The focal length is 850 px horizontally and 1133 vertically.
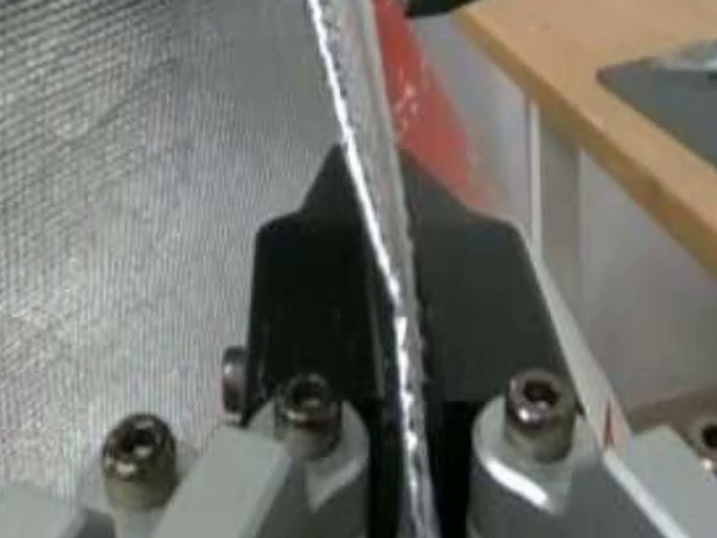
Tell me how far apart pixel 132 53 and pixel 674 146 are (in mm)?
417

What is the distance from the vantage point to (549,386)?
97mm

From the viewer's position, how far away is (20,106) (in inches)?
6.48

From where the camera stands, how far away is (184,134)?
176 millimetres

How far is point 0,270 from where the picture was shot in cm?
17.3

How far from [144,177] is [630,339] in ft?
4.782

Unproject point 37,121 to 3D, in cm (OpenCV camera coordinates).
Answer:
(-6.6, -2.2, 16.7)

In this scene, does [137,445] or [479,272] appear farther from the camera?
[479,272]

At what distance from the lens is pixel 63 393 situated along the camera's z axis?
183 mm

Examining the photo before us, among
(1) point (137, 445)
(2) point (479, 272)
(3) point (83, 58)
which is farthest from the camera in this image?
(3) point (83, 58)

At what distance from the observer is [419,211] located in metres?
0.126

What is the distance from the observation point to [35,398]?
18.2 centimetres

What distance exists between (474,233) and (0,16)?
9.9cm

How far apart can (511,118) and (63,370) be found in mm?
1241

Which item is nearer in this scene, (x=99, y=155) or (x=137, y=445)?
(x=137, y=445)

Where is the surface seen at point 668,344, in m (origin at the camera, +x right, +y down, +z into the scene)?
(0.544, 0.098, 1.552)

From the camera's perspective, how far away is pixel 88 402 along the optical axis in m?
0.184

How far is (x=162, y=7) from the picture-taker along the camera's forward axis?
16.6 cm

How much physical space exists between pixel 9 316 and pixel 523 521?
0.412 ft

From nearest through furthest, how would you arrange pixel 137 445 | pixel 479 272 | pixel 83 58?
pixel 137 445 → pixel 479 272 → pixel 83 58

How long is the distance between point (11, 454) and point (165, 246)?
0.155 feet

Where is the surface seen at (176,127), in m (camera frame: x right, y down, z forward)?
(-0.039, -0.022, 0.175)

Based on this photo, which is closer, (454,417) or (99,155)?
(454,417)
